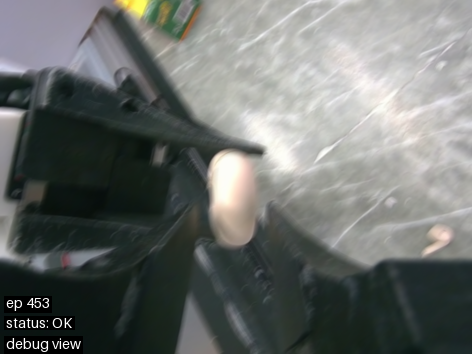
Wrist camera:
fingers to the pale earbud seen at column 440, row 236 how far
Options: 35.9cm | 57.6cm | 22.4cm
22.4cm
